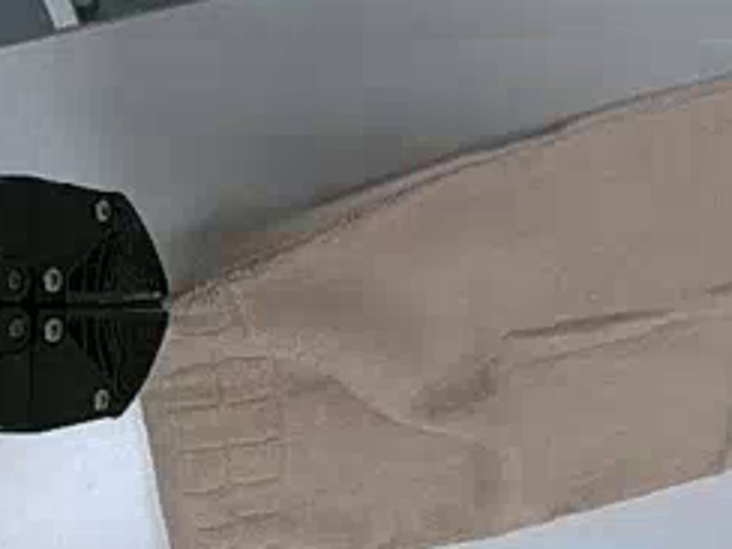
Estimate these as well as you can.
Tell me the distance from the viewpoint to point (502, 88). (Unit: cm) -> 31.6cm
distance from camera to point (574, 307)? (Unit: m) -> 0.393m
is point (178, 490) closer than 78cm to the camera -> yes
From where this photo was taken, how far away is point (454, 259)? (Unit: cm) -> 35.5cm
